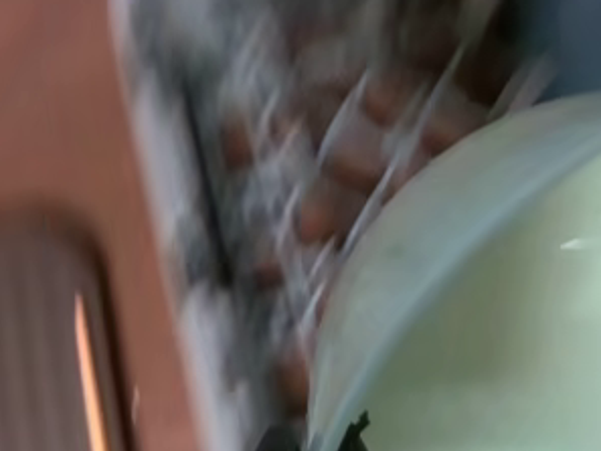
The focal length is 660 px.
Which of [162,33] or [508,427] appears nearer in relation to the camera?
[508,427]

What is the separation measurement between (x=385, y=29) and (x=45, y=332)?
0.855ft

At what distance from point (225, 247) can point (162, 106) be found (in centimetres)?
8.5

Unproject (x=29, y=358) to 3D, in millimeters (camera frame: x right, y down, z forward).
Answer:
(-157, 77, 376)

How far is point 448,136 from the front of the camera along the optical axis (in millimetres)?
360

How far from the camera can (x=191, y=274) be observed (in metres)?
0.287

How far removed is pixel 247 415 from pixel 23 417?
15.0 centimetres

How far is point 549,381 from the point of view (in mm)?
139

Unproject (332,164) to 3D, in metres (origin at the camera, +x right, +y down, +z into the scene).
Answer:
(0.018, -0.034, 0.367)

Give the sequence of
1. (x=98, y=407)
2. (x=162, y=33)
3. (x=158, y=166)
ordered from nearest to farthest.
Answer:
(x=158, y=166), (x=162, y=33), (x=98, y=407)

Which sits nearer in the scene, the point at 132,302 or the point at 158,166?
the point at 158,166

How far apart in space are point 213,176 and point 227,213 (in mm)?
23

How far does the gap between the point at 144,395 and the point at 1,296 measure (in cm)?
10.6

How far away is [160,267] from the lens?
378 millimetres

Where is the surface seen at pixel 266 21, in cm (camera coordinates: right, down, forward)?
(-2.0, -11.6, 37.4)

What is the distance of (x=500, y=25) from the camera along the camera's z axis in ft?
1.118

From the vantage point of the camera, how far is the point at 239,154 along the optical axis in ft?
1.216

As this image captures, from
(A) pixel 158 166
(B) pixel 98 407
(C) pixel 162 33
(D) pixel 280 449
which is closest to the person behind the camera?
(D) pixel 280 449

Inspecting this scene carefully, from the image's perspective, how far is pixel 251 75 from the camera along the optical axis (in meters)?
0.377

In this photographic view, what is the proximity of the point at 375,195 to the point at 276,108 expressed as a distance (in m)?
0.075

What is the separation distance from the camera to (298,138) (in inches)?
14.59

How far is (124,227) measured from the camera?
1.264 feet
